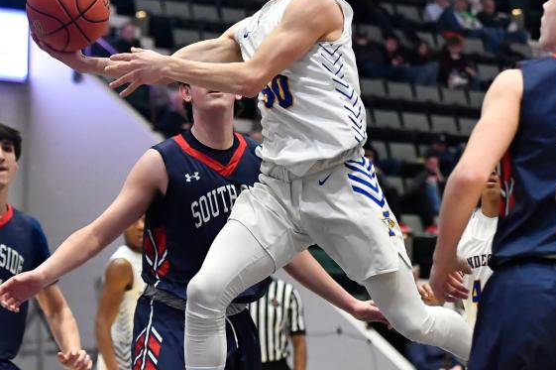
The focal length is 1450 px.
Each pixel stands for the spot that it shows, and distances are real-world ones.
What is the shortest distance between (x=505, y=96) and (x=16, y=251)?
10.1 feet

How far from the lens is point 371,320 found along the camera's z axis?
5.73 m

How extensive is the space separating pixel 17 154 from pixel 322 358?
761 centimetres

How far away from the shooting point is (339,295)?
554cm

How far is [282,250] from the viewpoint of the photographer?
4925 mm

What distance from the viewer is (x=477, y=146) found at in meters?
3.72

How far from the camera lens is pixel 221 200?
546 centimetres

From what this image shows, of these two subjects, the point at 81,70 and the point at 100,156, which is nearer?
the point at 81,70

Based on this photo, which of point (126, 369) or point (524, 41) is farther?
point (524, 41)

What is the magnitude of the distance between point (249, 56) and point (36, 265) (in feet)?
5.89

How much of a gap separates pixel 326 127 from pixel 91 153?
11292 millimetres

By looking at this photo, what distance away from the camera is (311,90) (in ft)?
16.2

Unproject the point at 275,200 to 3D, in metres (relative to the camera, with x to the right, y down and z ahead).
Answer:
(-0.01, 0.05, 4.96)

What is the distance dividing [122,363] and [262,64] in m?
4.12

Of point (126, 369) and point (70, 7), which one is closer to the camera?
point (70, 7)

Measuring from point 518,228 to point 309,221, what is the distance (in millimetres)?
1204

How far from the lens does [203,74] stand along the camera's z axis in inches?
185

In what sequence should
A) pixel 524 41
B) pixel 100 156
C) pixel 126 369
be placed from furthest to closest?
pixel 524 41, pixel 100 156, pixel 126 369

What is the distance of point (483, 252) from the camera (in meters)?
6.92

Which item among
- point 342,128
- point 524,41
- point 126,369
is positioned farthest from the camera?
point 524,41

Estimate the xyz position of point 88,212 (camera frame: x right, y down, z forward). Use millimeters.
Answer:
(-2059, 302, 15841)

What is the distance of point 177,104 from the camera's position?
15.2 metres

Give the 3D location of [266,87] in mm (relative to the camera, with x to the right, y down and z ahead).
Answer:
(-41, -336, 5022)
